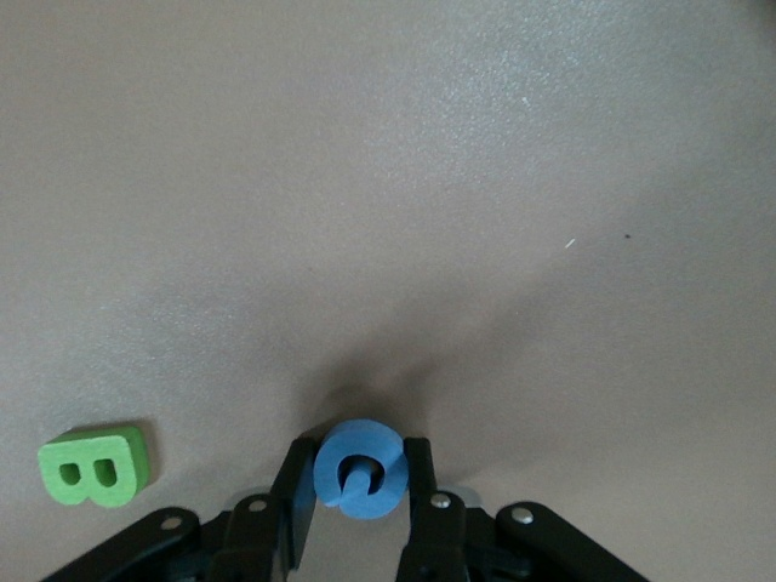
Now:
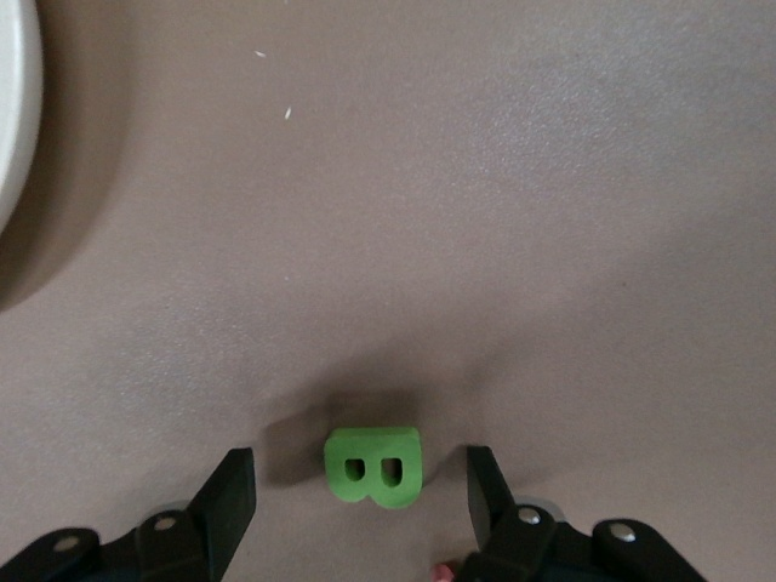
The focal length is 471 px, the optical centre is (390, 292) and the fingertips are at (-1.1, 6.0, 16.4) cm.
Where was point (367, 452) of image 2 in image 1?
[79, 456]
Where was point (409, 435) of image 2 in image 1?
[117, 436]
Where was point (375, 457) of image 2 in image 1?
[87, 460]
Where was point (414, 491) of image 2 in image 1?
[132, 489]
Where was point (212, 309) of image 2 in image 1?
out of view
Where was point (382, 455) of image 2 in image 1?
[93, 457]
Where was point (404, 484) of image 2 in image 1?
[120, 483]
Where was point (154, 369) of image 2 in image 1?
out of view
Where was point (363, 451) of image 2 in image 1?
[74, 455]
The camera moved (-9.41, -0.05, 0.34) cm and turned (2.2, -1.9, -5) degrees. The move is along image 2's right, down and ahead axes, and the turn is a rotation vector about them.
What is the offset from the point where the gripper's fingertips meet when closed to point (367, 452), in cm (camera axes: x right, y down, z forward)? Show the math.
In image 1: (79, 456)
Lens distortion: small
Without the rotation = (79, 456) rotated by (-2.2, 1.9, 5) degrees = (83, 446)
Shift in x = 83 - 367 = -284 px
Pixels from centre = 83 - 390 = -307 px
Depth = (focal length * move right - pixels from centre * move ahead) / shift = (471 * (-9.41) - (-307) * 0.34) / (-284) = (-4432.11 - (-104.38)) / (-284) = -4327.73 / (-284) = 15.2 cm
Right of the camera = (x - centre x) * depth / focal length = (367 - 390) * 15.2 / 471 = -0.7 cm
Down from the camera = (y - centre y) * depth / focal length = (452 - 292) * 15.2 / 471 = 5.2 cm
Offset = (right, down, depth) - fingertips = (-0.7, 5.2, 15.2) - (-1.1, 6.0, 16.4) = (0.4, -0.8, -1.2) cm
If I closed now, would that point be between the fingertips? yes
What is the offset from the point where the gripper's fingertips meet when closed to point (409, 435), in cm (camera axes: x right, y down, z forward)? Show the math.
In image 1: (117, 436)
Lens distortion: small
Without the rotation = (117, 436) rotated by (-2.2, 1.9, 5) degrees = (122, 429)
Shift in x = 122 - 409 = -287 px
Pixels from centre = 122 - 390 = -268 px
Depth = (focal length * move right - pixels from centre * move ahead) / shift = (471 * (-9.41) - (-268) * 0.34) / (-287) = (-4432.11 - (-91.12)) / (-287) = -4340.99 / (-287) = 15.1 cm
Right of the camera = (x - centre x) * depth / focal length = (409 - 390) * 15.1 / 471 = 0.6 cm
Down from the camera = (y - centre y) * depth / focal length = (435 - 292) * 15.1 / 471 = 4.6 cm
Offset = (right, down, depth) - fingertips = (0.6, 4.6, 15.1) - (-1.1, 6.0, 16.4) = (1.7, -1.4, -1.3) cm
If I closed now, would that point be between the fingertips? maybe
